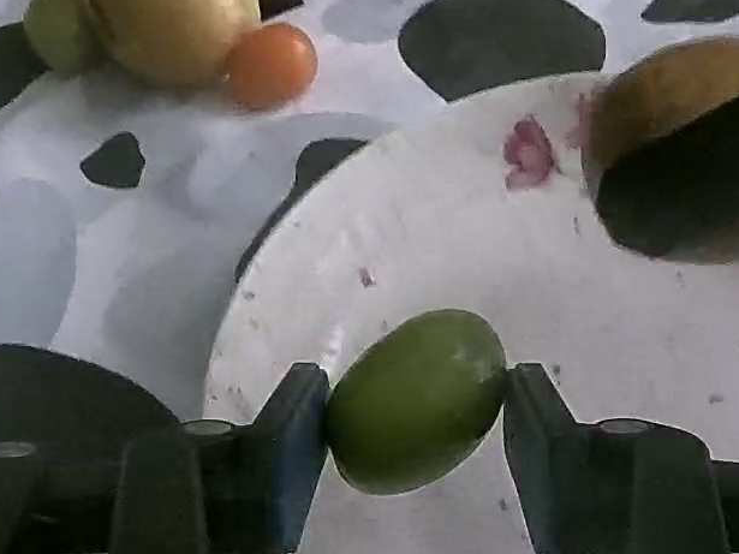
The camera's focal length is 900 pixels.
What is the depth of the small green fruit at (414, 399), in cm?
14.8
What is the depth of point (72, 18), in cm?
29.5
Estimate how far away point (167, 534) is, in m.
0.078
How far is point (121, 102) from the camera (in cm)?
28.9
